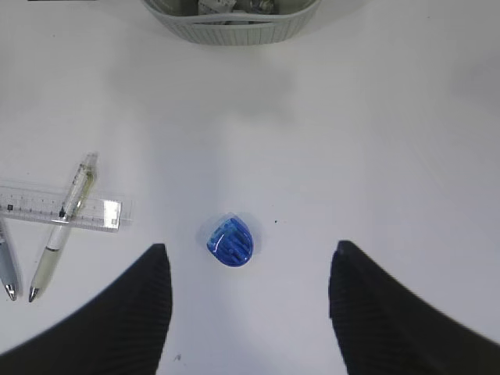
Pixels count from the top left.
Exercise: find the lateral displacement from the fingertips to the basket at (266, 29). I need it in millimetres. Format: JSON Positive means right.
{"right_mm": 19}

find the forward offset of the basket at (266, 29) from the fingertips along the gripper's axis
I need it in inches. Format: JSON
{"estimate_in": 8.5}

